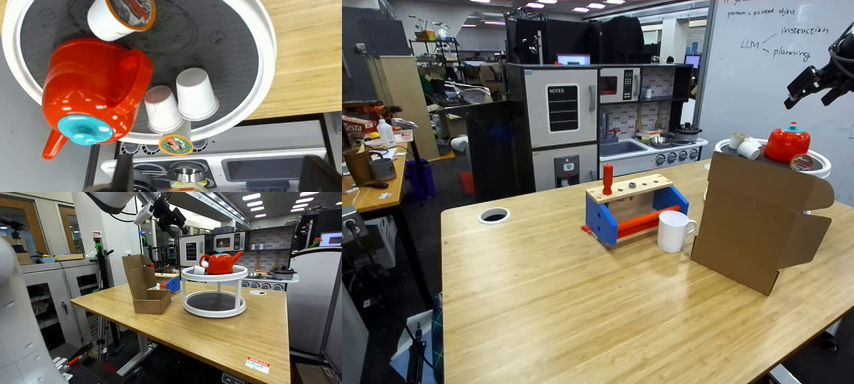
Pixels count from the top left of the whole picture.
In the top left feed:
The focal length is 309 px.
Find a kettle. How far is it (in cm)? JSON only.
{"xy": [89, 88], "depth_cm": 29.4}
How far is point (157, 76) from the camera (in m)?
0.362
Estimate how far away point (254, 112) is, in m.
0.724
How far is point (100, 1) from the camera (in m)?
0.239
